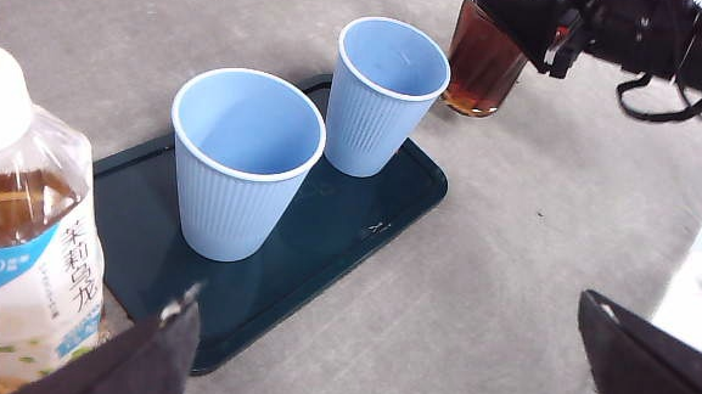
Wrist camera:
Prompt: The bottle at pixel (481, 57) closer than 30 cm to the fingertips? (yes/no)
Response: no

